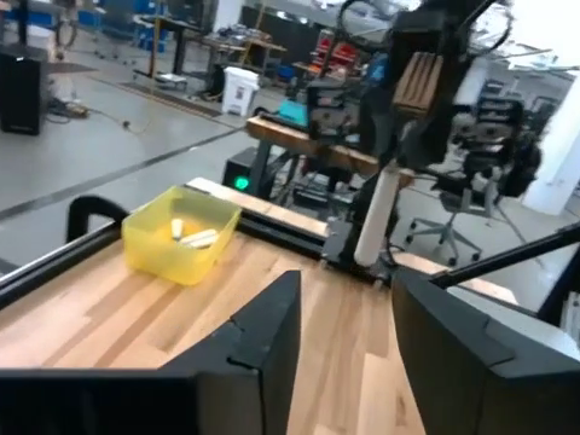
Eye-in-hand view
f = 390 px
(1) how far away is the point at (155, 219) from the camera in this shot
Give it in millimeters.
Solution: 660
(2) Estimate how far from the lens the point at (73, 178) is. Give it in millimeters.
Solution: 2750
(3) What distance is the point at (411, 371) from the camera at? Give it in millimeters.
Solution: 89
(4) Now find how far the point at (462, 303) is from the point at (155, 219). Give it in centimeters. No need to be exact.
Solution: 63
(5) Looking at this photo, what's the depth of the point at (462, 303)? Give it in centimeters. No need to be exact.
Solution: 8
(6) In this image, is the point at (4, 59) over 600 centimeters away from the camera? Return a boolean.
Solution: false
